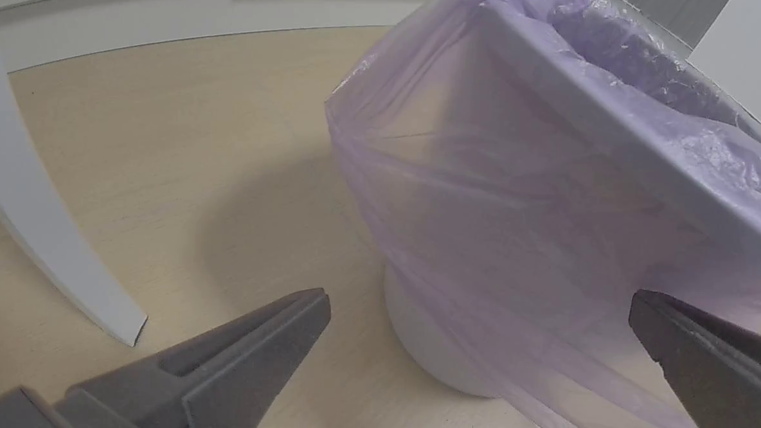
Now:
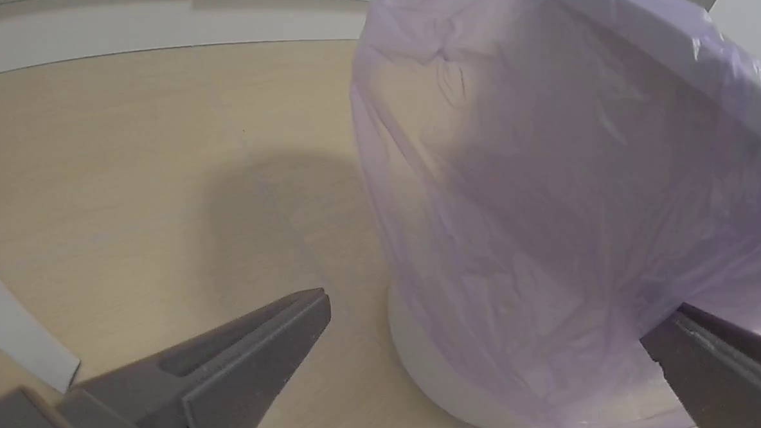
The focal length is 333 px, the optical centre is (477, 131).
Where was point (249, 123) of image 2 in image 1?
[292, 106]
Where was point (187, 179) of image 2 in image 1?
[240, 157]
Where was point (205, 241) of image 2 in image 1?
[261, 211]
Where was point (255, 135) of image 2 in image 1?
[298, 118]
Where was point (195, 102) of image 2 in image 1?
[241, 88]
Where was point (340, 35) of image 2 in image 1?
[369, 22]
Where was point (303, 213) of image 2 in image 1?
[345, 186]
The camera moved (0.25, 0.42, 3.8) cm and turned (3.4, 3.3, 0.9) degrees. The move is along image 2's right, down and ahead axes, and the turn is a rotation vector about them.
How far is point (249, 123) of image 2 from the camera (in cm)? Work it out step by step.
Match in image 1: (292, 106)
Lens distortion: too large to triangulate
Estimated depth ≈ 30.7 cm
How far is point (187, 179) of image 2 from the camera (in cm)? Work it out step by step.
Match in image 1: (240, 157)
Lens distortion: too large to triangulate
Estimated depth ≈ 22.3 cm
